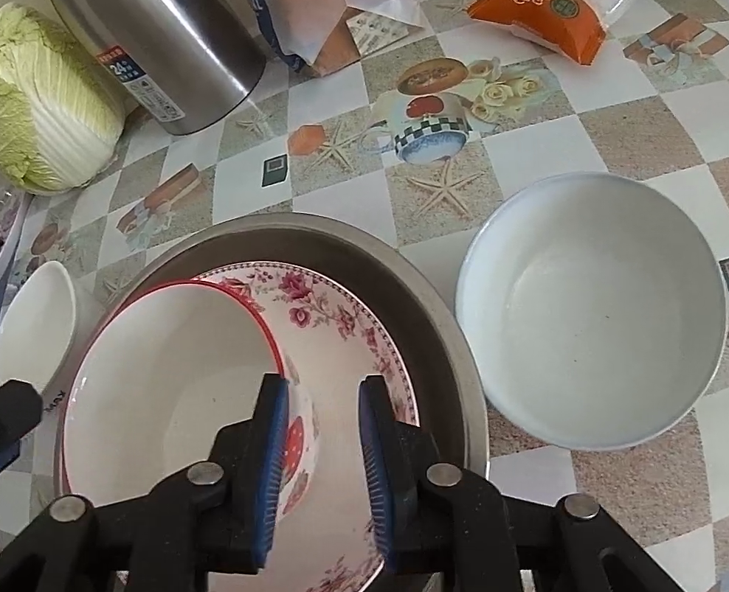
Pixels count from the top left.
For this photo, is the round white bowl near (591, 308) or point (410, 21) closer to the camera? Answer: It's the round white bowl near (591, 308).
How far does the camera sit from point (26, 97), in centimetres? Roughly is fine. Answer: Its depth is about 29 centimetres.
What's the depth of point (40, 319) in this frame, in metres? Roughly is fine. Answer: 0.30 metres, roughly.
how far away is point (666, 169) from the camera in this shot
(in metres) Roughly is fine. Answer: It's about 0.21 metres away.
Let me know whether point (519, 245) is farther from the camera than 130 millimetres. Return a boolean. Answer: true
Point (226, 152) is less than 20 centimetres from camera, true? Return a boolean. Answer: false
